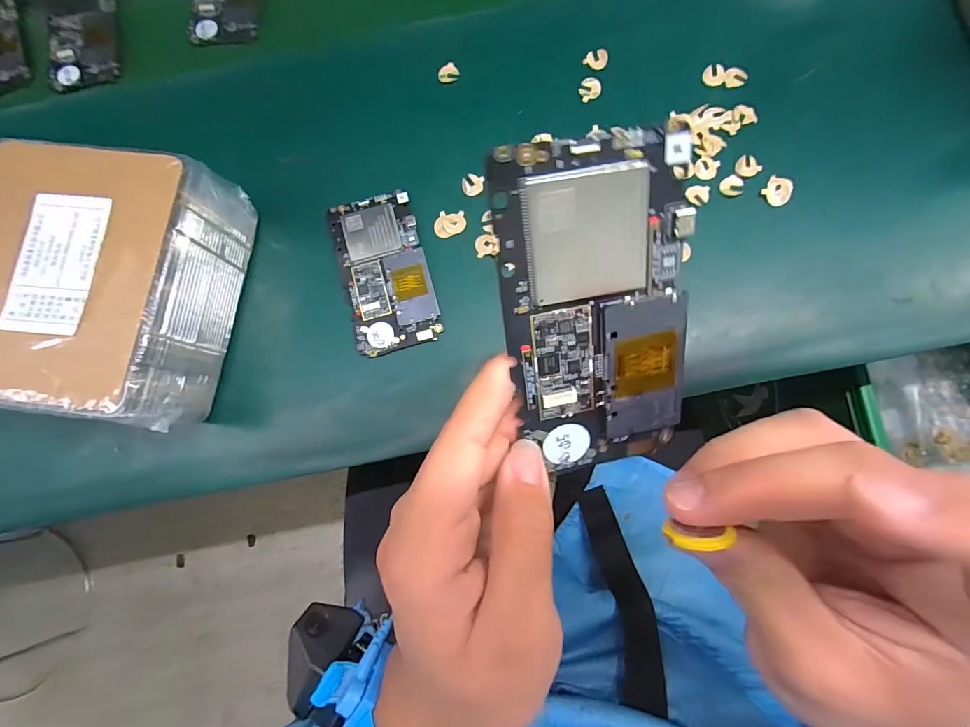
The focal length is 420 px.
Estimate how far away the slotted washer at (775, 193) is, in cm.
32.5
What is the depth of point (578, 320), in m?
0.149
